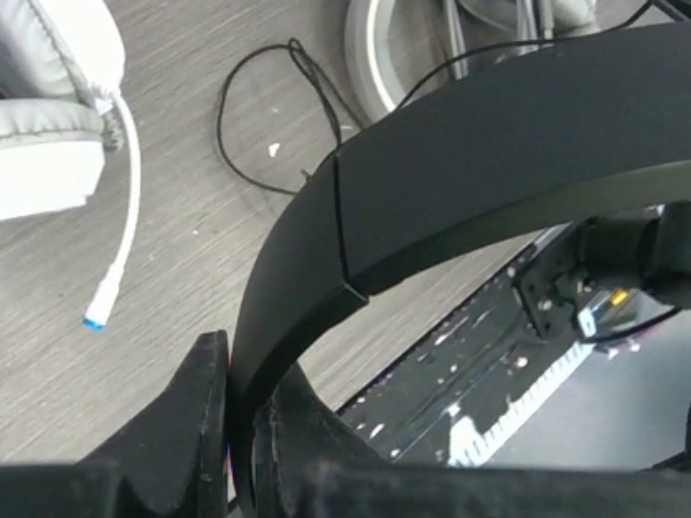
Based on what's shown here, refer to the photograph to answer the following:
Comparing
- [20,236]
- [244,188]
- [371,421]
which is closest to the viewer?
[20,236]

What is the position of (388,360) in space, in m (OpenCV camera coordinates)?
(0.031, 0.079, 0.566)

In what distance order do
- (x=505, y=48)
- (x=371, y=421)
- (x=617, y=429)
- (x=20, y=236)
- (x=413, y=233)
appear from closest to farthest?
(x=413, y=233)
(x=20, y=236)
(x=371, y=421)
(x=505, y=48)
(x=617, y=429)

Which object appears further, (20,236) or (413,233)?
(20,236)

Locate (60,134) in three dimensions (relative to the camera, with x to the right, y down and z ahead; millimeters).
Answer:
(-133, -58, 318)

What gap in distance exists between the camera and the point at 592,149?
7.9 centimetres

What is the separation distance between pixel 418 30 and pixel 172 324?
30.0 cm

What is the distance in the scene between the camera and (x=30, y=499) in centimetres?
3.1

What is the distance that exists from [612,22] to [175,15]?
17.70 inches

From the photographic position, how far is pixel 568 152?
0.260ft

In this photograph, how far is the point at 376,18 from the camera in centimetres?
49.6

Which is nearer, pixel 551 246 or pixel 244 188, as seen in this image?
pixel 244 188

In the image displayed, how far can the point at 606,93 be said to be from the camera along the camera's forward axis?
8.4 centimetres

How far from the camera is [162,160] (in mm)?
450

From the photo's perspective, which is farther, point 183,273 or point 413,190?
point 183,273

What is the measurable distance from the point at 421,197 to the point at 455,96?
0.016 meters

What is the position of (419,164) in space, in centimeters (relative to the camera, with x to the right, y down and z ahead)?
(0.9, -1.2, 8.9)

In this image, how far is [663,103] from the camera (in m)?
0.081

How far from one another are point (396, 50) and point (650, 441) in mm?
489

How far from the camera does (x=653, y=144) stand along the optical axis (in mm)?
77

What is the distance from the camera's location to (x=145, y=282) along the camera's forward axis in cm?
44.6

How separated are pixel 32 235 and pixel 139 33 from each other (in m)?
0.144

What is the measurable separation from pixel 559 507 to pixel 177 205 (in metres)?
0.443
